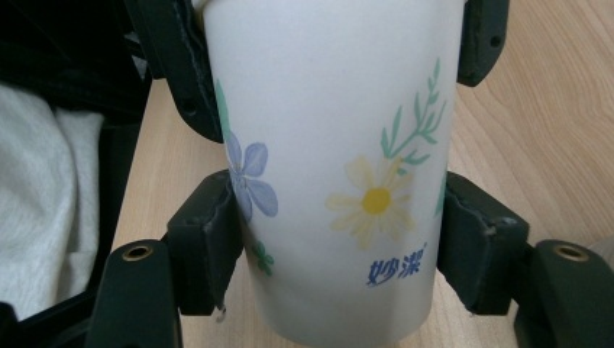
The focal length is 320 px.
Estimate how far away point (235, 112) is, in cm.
6.1
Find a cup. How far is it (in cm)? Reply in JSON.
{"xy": [333, 68], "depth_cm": 5.1}
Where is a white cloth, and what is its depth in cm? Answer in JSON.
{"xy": [49, 135], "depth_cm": 24.5}
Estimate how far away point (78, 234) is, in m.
0.212
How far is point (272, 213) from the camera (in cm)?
6.6
